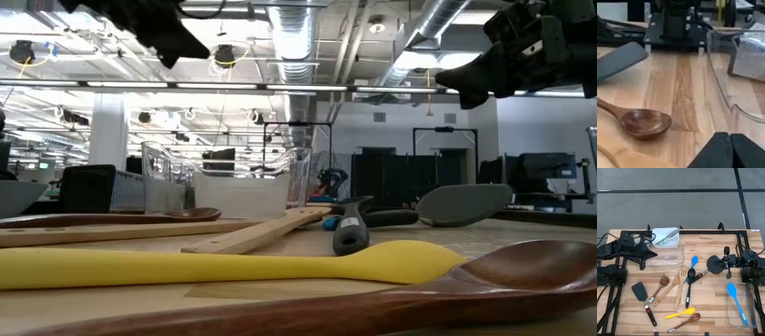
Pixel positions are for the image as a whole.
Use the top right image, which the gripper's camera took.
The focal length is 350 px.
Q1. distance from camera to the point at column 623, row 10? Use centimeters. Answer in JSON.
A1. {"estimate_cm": 105.2}

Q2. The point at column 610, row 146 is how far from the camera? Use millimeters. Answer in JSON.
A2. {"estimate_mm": 423}

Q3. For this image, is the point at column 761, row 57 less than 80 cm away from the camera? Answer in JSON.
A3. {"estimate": true}

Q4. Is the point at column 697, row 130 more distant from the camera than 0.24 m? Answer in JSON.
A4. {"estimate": true}

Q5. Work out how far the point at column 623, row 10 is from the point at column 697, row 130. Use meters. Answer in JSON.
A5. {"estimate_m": 0.671}

